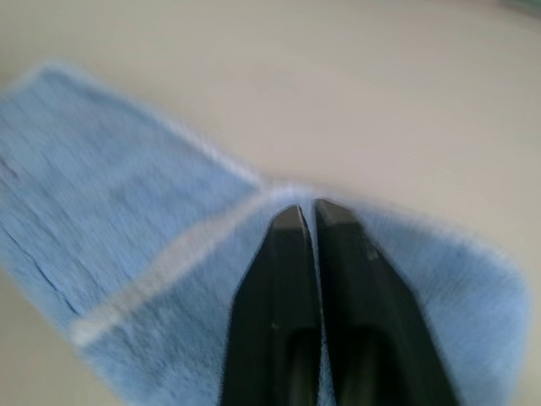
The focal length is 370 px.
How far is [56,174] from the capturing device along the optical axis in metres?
0.199

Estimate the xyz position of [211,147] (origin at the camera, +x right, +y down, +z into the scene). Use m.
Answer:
(-0.035, -0.033, 0.221)

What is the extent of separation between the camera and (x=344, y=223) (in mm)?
78

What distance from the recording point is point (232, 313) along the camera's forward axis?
0.218 feet

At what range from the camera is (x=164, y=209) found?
181mm

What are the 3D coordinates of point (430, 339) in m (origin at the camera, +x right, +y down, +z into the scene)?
(0.027, 0.023, 0.062)

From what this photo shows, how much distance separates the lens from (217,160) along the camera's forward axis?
21.2 cm

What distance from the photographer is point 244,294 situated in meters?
0.069

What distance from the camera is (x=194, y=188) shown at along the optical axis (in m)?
0.193

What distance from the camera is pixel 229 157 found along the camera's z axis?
21.5cm

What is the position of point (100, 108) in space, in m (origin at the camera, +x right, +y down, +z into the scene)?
(-0.114, -0.063, 0.242)

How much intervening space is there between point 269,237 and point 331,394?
0.047 metres

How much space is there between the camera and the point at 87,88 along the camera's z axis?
0.258 metres
